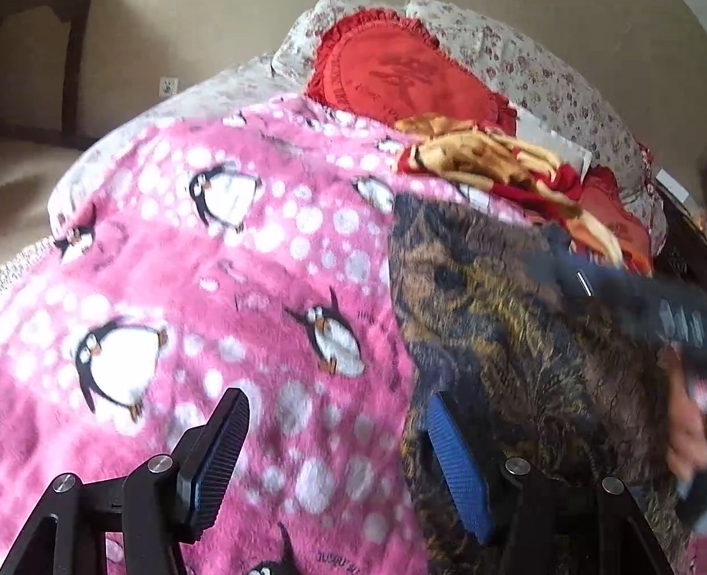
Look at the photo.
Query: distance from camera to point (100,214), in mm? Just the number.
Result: 201
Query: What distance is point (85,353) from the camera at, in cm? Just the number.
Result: 12.5
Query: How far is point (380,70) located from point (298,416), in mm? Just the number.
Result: 665
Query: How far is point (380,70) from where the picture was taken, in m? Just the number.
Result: 0.593
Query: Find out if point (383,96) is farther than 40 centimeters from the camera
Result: yes
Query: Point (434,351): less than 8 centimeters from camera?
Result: no
